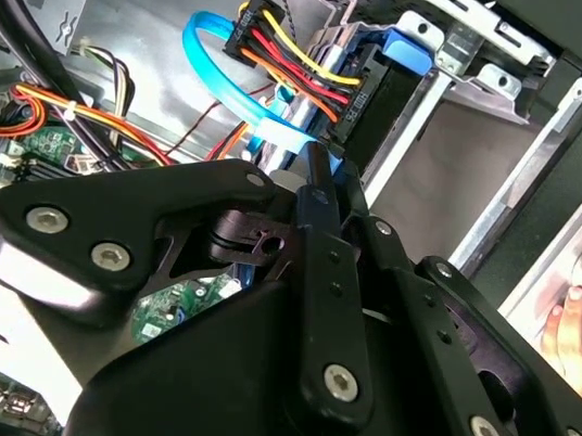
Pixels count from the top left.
From the look of it, the spot at column 331, row 337 is 0.07 m from the camera.
The distance between the lens and the spot at column 303, row 156 is 0.15 m.
The image puts the spot at column 504, row 220 at a depth of 0.16 m.
